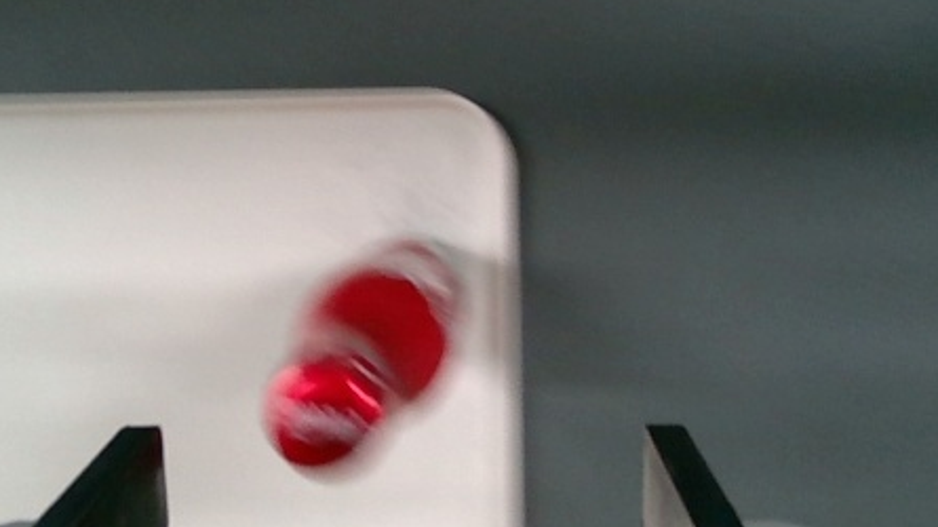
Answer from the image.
In image terms, is the tray seen at 17,289 left of the end effector?
Options: No | Yes
Yes

How far apart are the jaw tips and the bottle seen at 359,365?
Options: 75 millimetres | 120 millimetres
120 millimetres

